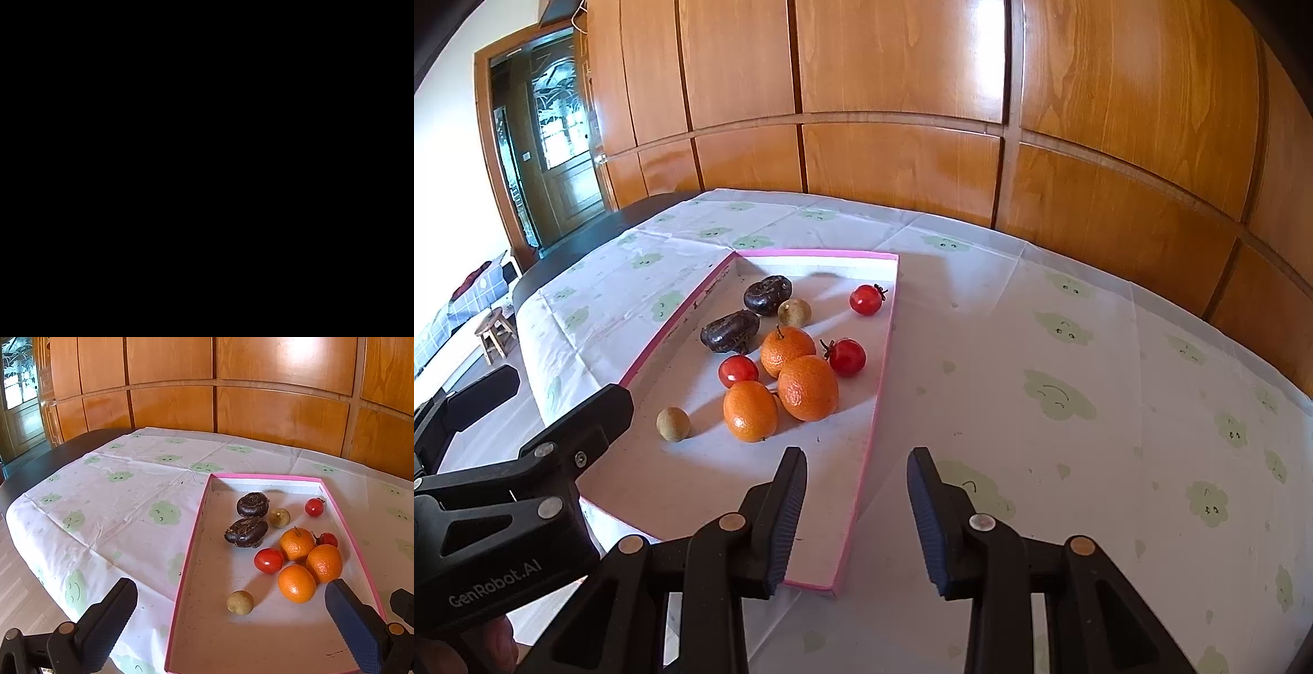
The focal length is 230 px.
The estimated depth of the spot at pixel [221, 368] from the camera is 0.553 meters.
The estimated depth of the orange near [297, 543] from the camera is 0.224 meters.
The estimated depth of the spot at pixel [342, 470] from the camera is 0.437 meters.
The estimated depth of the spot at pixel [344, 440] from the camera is 0.491 meters.
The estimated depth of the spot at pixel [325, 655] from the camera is 0.147 meters.
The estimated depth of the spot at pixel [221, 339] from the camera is 0.502 meters.
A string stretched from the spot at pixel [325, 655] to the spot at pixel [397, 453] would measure 0.538 meters.
